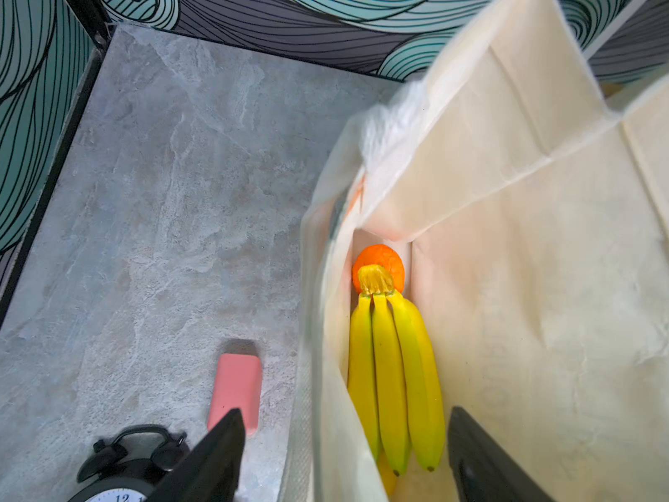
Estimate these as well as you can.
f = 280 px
**Question:** What distance separates pixel (115,338) from the camera? Give it in cm. Digits only.
**Answer:** 32.2

**Question:** From the camera, how far is pixel (595,283)? Give it in cm. Digits only.
**Answer:** 16.4

**Question:** So how far away from us is pixel (55,161) in this picture? Give it in cm. Digits only.
**Answer:** 41.5

